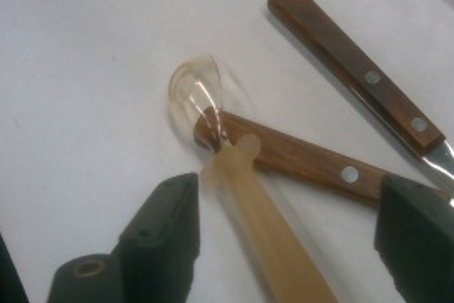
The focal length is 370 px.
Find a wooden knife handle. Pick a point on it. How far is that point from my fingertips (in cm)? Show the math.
Where the fingertips would meet: pixel (284, 196), depth ≈ 11.2 cm
Wooden knife handle: pixel (293, 7), depth ≈ 16.3 cm
Ahead = object depth - fingertip depth = 16.3 - 11.2 = 5.1 cm
Right of the fingertips ≈ 0.8 cm
Down from the fingertips ≈ -8.1 cm
Total distance = sqrt(ahead^2 + right^2 + down^2) = sqrt(5.1^2 + 0.8^2 + (-8.1)^2) = 9.6 cm
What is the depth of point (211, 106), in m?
0.145
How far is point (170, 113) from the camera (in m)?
0.156
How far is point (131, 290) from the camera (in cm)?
6.9
